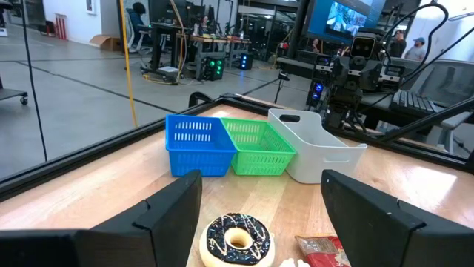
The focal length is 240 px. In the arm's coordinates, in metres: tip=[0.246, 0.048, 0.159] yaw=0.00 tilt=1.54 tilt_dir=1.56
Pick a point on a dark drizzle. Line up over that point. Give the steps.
Dark drizzle: at (242, 222)
Going straight down, the gripper lands: below the picture
Offset right in the picture ≈ 0.017 m
Offset up in the picture ≈ 0.130 m
Picture right, in the arm's axes = (cos(yaw), sin(yaw)) = (cos(0.00), sin(0.00)) = (1.000, 0.000)
Picture up, in the arm's axes = (-sin(yaw), cos(yaw)) = (0.000, 1.000)
Move = offset right · picture right + offset up · picture up = 0.017 · (1.000, 0.000) + 0.130 · (0.000, 1.000) = (0.017, 0.130) m
Goal = tip + move = (0.246, 0.048) + (0.017, 0.130) = (0.263, 0.178) m
Length of the move = √(0.017² + 0.130²) = 0.131 m
Lined up already (within 0.02 m)? 0.131 ≥ 0.02, so no
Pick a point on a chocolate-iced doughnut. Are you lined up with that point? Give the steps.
Chocolate-iced doughnut: at (235, 242)
Going straight down, the gripper lands: below the picture
Offset right in the picture ≈ 0.011 m
Offset up in the picture ≈ 0.106 m
Picture right, in the arm's axes = (cos(yaw), sin(yaw)) = (cos(0.00), sin(0.00)) = (1.000, 0.000)
Picture up, in the arm's axes = (-sin(yaw), cos(yaw)) = (0.000, 1.000)
Move = offset right · picture right + offset up · picture up = 0.011 · (1.000, 0.000) + 0.106 · (0.000, 1.000) = (0.011, 0.106) m
Goal = tip + move = (0.246, 0.048) + (0.011, 0.106) = (0.257, 0.154) m
Length of the move = √(0.011² + 0.106²) = 0.107 m
Lined up (within 0.02 m)? 0.107 ≥ 0.02, so no
